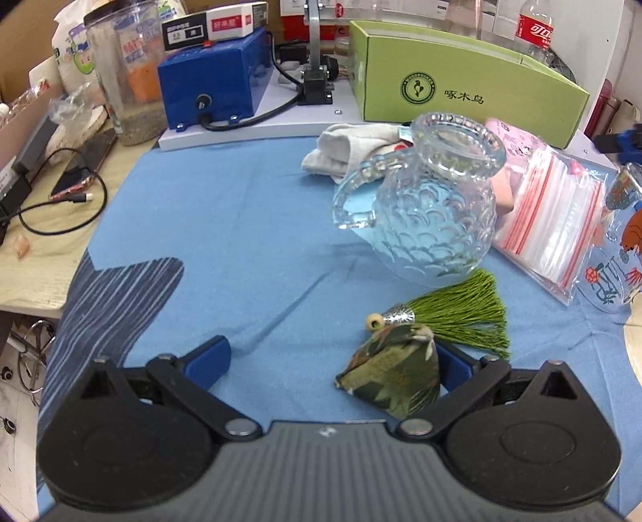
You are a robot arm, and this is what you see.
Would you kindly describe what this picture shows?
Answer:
A black gripper reaches over a cluttered table covered with a blue cloth, where a camouflage pouch with a tassel lies near a clear glass jug, plastic bags and a long box.
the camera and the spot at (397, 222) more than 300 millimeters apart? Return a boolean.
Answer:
False
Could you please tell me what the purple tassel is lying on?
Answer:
The tassel is green, on blue cloth.
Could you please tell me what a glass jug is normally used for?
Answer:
Holding and pouring drinks.
